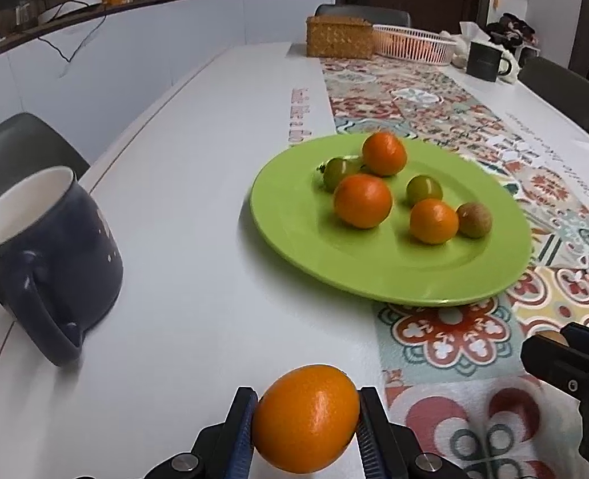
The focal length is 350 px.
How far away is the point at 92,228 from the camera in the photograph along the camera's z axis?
7.18 inches

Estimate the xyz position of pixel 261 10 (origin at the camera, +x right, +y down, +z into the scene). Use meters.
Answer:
(-0.173, -1.210, 1.543)

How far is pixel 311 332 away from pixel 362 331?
0.03 m

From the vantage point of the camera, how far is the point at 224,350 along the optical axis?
18.2cm

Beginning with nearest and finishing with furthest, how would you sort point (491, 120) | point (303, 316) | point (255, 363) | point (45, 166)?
point (255, 363)
point (303, 316)
point (45, 166)
point (491, 120)

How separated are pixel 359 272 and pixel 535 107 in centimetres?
74.2

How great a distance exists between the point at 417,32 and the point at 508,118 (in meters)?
0.60

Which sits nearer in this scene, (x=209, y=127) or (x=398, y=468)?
(x=398, y=468)

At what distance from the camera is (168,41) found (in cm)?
159.9

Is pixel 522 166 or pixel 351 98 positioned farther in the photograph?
pixel 351 98

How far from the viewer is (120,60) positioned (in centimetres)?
117.1

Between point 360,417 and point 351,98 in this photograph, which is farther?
point 351,98

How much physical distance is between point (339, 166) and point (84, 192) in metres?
0.19

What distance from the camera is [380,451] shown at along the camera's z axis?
72 millimetres

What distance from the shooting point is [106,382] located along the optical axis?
6.56 inches

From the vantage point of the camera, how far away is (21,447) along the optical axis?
0.13 metres

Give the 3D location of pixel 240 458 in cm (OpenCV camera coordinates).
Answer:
(-1.5, 5.5, 7.6)

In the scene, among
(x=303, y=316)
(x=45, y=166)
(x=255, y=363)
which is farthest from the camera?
(x=45, y=166)

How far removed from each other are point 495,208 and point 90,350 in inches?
12.48

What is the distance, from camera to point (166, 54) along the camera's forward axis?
1589mm

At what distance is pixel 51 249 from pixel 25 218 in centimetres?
5.5

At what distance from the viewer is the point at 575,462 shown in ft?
0.38

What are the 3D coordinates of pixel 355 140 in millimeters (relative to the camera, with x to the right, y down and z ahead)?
(59, -99, 335)
